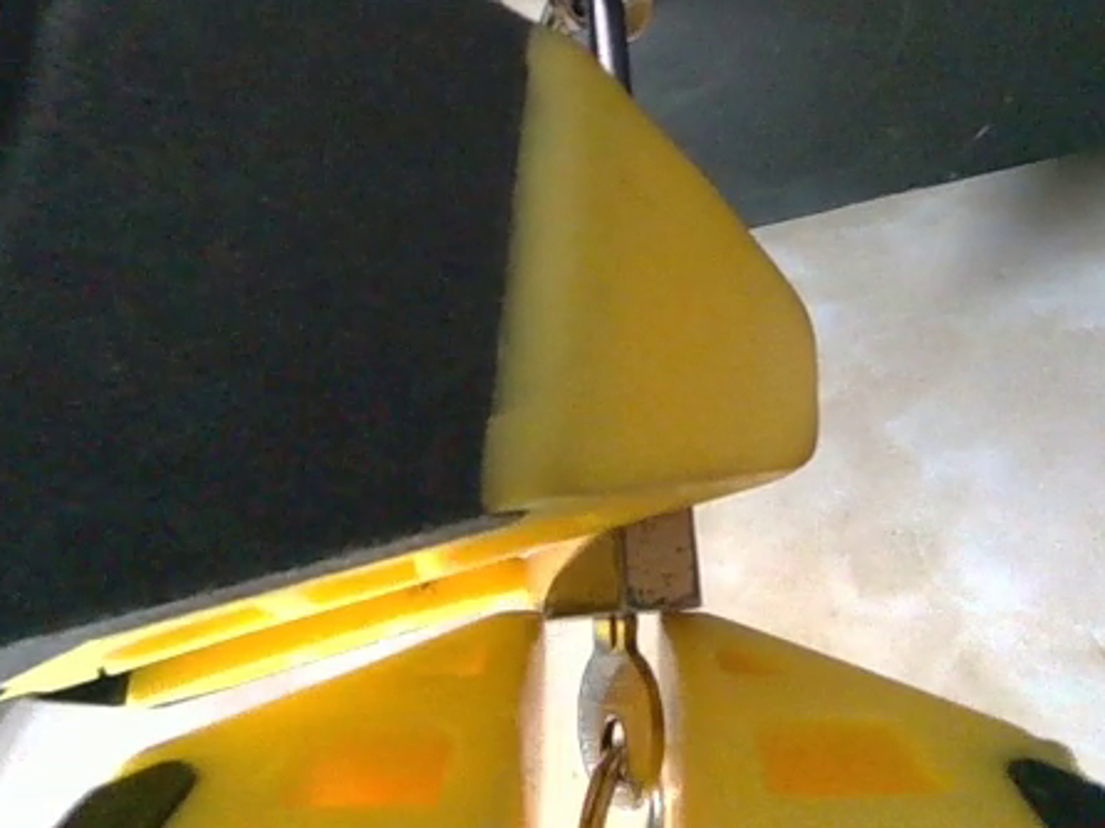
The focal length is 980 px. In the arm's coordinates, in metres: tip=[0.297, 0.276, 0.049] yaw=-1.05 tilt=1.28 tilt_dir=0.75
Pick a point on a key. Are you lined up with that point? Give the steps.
Key: at (620, 710)
Where the gripper would land if lowered straight down: (604, 661)
Gap right in the picture ≈ -0.007 m
Gap up in the picture ≈ 0.000 m
Picture right, in the arm's axes = (cos(yaw), sin(yaw)) = (cos(-1.05), sin(-1.05)) = (0.498, -0.867)
Picture up, in the arm's axes = (-sin(yaw), cos(yaw)) = (0.867, 0.498)
Move = gap right * picture right + gap up * picture up = -0.007 * (0.498, -0.867) + 0.000 * (0.867, 0.498) = (-0.003, 0.006) m
Goal = tip + move = (0.297, 0.276) + (-0.003, 0.006) = (0.294, 0.282) m
Length of the move = sqrt((-0.003)^2 + 0.006^2) = 0.007 m
Lined up (within 0.02 m)? 0.007 < 0.02, so yes
